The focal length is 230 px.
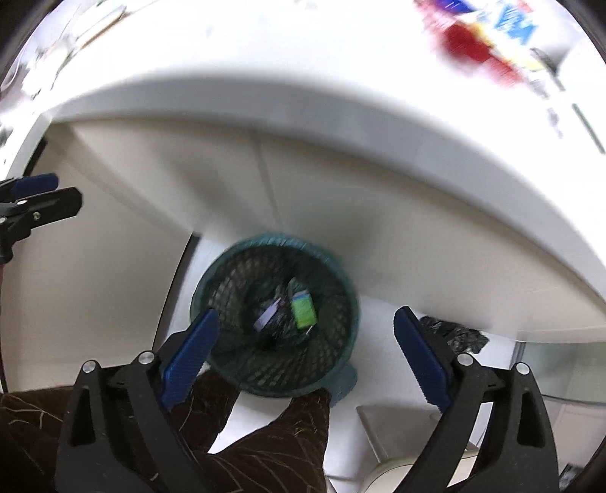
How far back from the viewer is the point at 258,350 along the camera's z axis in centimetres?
48.8

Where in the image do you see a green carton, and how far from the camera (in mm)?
(303, 311), 554 mm

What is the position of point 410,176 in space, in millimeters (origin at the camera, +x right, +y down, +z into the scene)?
(69, -48, 142)

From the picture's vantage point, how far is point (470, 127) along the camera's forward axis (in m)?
0.077

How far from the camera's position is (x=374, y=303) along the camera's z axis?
2.830 ft

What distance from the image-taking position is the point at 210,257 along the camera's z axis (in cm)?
89.2

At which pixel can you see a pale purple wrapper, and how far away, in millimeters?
(267, 312), 582 millimeters

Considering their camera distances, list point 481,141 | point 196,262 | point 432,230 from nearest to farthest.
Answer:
point 481,141 < point 432,230 < point 196,262

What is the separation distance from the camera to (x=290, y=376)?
0.395 metres

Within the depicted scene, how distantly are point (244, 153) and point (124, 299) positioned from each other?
2.159 ft

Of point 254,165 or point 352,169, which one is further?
point 254,165

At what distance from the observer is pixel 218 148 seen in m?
0.191

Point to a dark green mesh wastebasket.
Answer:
(340, 275)

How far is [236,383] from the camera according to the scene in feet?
1.088

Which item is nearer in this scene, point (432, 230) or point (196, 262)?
point (432, 230)

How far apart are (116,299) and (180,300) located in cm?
36.1

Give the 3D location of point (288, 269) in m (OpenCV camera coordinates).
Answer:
(-0.044, 0.050, 0.520)

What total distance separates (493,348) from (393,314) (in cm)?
61.4

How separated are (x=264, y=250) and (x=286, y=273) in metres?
0.144

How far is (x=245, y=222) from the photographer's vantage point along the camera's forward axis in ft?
1.332
